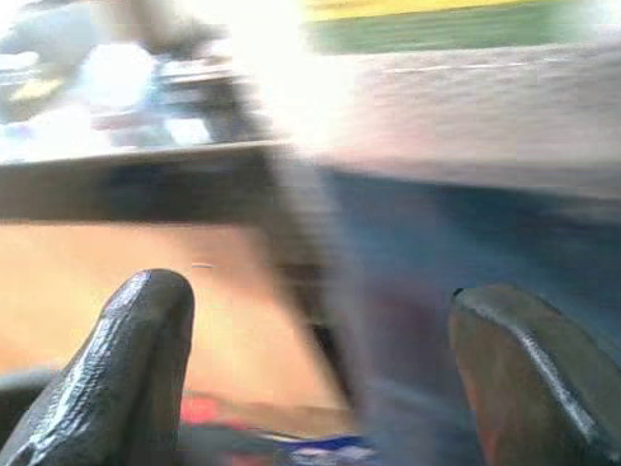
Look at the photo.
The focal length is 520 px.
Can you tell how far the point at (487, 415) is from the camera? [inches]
About 3.5 in.

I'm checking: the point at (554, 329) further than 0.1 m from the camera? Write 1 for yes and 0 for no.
0

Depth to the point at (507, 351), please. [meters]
I'd estimate 0.080 m.

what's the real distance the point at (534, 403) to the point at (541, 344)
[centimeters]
It's about 0.8 cm.

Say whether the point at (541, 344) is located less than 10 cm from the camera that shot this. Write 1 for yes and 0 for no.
1

